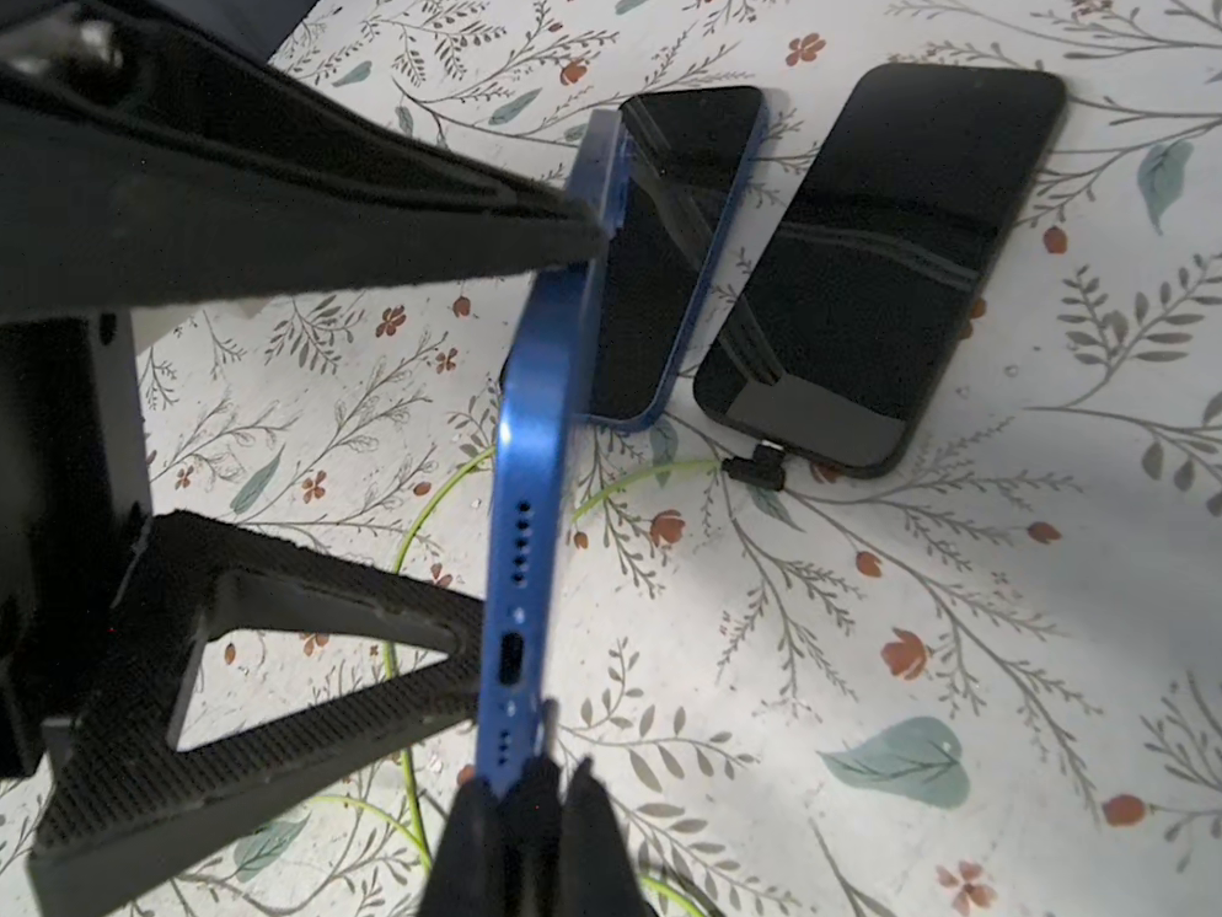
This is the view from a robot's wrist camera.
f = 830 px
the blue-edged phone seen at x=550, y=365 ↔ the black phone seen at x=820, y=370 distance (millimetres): 196
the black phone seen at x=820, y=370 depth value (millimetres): 264
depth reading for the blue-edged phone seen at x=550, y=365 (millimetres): 89
